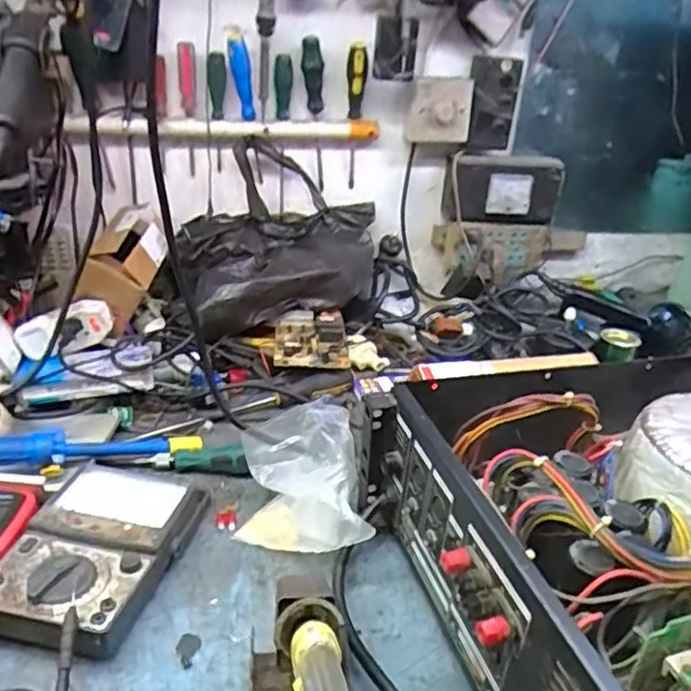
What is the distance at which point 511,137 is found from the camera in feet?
3.229

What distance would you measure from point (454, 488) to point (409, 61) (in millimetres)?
615

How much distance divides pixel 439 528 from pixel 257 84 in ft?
2.078

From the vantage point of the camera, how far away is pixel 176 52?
750 millimetres

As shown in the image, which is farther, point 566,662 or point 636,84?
point 636,84

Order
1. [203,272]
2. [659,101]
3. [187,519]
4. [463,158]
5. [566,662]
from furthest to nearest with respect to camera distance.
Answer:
[659,101] > [463,158] > [203,272] > [187,519] > [566,662]

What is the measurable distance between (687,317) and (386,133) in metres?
0.523

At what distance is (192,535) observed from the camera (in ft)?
1.941

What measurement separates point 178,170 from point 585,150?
0.648 meters

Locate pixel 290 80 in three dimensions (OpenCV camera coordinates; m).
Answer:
(-0.073, -0.353, 0.867)

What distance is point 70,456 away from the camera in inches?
25.59

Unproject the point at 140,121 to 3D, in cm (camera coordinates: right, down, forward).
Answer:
(-24.6, -26.9, 78.0)

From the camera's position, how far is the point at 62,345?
2.501 feet

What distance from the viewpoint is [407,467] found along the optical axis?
55.8cm

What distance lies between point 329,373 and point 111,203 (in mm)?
371

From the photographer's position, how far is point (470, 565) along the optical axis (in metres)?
0.440

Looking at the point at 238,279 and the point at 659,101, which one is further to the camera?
the point at 659,101

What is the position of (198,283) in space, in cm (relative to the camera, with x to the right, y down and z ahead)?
(-18.9, -7.9, 83.4)

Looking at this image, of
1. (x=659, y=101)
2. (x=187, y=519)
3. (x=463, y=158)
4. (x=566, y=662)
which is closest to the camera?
(x=566, y=662)

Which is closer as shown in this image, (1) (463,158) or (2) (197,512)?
(2) (197,512)

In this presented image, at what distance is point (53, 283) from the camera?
84.6cm

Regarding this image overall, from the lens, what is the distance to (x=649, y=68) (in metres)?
1.009

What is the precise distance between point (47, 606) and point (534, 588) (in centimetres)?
34.0
